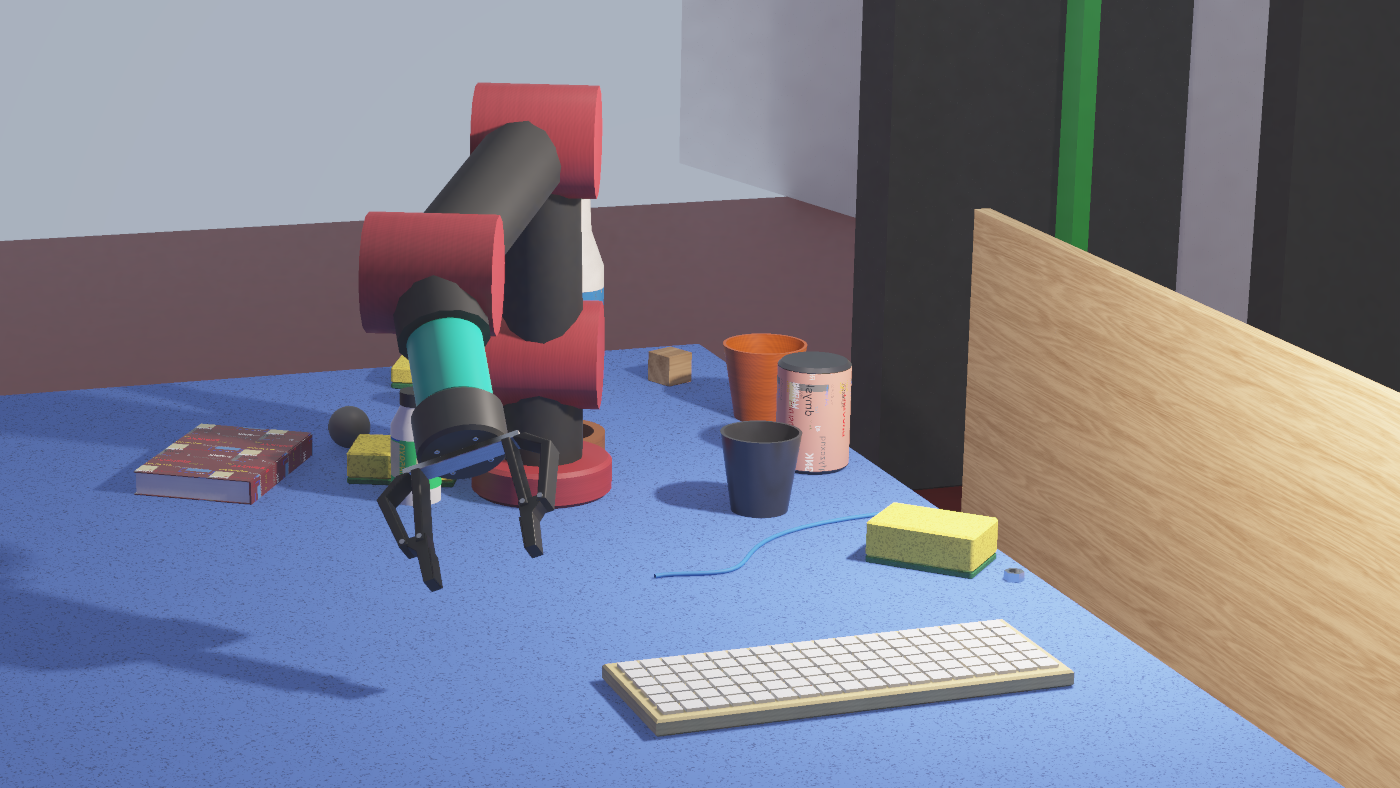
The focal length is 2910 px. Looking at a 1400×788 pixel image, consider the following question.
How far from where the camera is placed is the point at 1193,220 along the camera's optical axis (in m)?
6.514

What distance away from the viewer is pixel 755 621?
2487mm

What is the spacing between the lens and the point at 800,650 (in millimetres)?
2376

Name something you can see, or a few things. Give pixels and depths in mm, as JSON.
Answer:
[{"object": "block", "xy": [669, 366], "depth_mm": 3209}, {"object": "keyboard", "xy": [833, 676], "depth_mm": 2317}]

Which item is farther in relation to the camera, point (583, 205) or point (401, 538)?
point (583, 205)

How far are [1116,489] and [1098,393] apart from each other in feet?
0.359

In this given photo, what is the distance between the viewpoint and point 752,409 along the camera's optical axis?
307.3 centimetres

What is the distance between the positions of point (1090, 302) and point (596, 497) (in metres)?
0.718

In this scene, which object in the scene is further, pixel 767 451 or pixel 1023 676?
pixel 767 451

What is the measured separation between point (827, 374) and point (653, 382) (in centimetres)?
40.0

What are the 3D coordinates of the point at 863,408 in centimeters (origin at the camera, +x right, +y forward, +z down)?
(29.7, 528.9, 2.6)

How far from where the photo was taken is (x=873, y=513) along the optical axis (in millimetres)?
2774

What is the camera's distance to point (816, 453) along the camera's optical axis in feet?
9.496

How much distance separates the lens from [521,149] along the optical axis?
2.606 metres

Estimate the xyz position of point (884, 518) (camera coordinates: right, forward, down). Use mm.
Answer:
(167, 2643, 113)

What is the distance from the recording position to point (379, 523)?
107.40 inches

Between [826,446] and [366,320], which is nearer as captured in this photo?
[366,320]

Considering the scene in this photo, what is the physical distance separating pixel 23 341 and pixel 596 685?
13.486ft
